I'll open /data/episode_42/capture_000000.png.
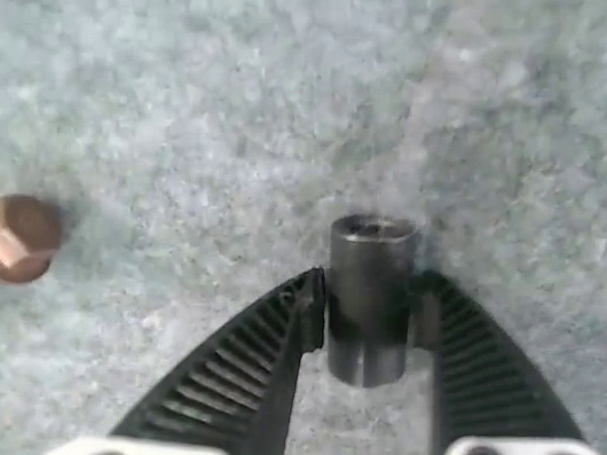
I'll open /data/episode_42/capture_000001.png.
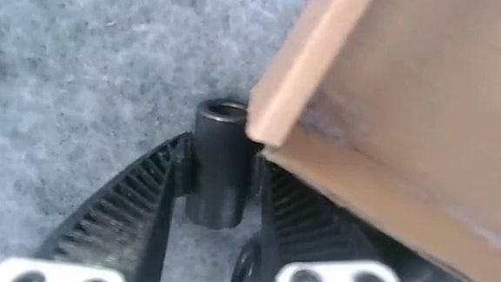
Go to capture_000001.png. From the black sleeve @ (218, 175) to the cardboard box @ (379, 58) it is 6.7 cm.
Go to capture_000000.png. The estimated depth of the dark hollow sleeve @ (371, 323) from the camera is 11.1 cm.
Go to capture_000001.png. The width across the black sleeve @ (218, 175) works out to 2.0 cm.
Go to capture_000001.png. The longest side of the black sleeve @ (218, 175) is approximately 4.3 cm.
